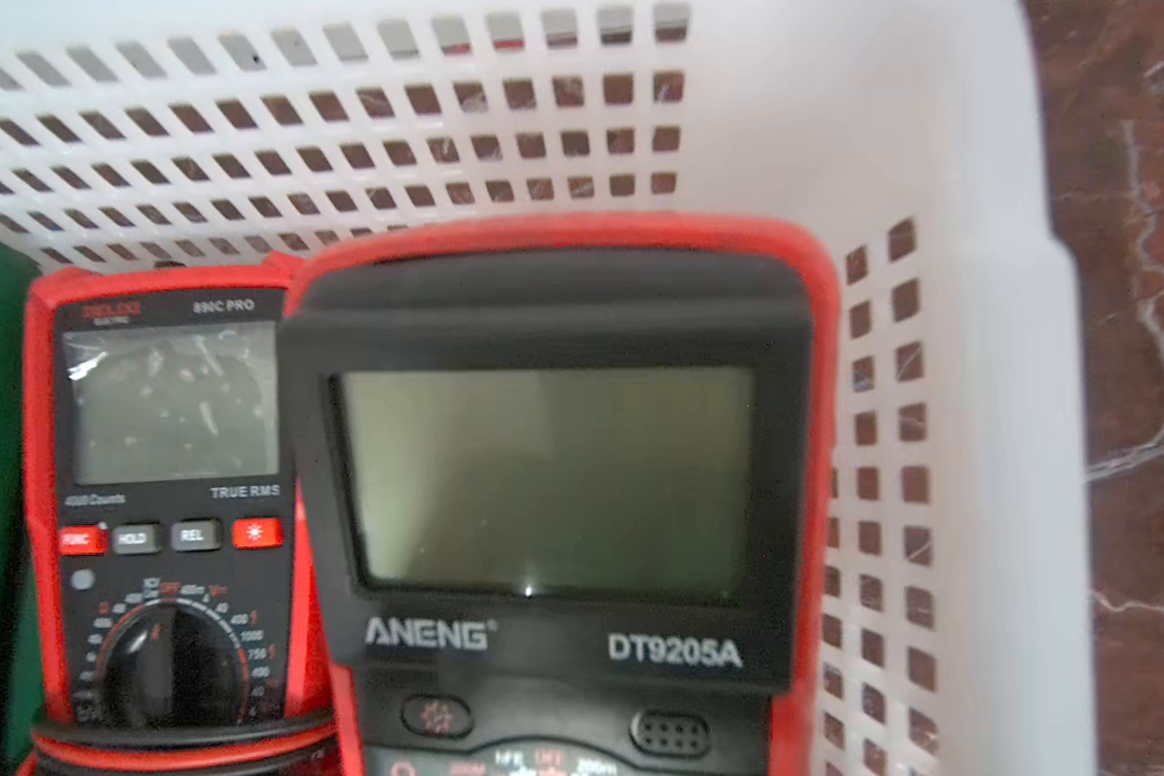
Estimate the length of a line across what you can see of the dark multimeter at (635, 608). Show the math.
True span ≈ 8.3 cm
Edges: (319, 595), (817, 617)
Span in the image = √((817 - 319)² + (617 - 595)²) = 498 px
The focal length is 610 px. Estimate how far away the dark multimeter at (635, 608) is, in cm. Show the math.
Distance from the camera = focal length × true span / span in the image = 610 × 8.3 / 498 = 10.2 cm
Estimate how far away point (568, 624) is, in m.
0.100
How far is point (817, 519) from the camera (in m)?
0.093
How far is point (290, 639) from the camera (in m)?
0.154
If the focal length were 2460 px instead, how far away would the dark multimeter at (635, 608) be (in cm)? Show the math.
Distance from the camera = focal length × true span / span in the image = 2460 × 8.3 / 498 = 41.0 cm
